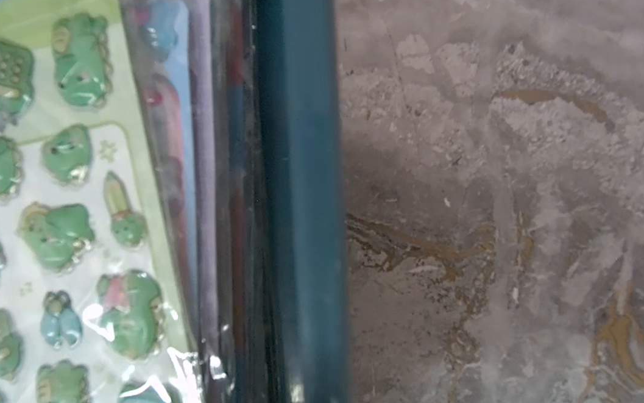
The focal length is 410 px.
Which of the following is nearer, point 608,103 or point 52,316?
point 52,316

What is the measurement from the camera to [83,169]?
9.1cm

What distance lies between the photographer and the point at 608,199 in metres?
0.137

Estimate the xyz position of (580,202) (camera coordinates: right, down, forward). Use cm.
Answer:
(9.0, 0.0, 13.9)

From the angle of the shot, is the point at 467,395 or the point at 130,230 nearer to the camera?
the point at 130,230

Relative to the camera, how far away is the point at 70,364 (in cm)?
9.7

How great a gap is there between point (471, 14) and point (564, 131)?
0.174 ft

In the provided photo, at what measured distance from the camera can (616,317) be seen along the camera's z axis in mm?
134

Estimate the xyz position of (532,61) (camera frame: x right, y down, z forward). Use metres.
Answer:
(0.076, -0.047, 0.146)

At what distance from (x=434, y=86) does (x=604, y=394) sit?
0.377 ft

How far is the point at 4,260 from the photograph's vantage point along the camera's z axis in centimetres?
9.9

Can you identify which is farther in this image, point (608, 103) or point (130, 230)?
point (608, 103)

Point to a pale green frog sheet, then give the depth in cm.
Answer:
(9, 268), 9.9 cm

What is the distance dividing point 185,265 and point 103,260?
1.9cm

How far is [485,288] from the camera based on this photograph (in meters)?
0.146

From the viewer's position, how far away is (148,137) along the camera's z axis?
0.088 metres

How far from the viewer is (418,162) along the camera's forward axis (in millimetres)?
155

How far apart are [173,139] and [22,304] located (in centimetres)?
5.3
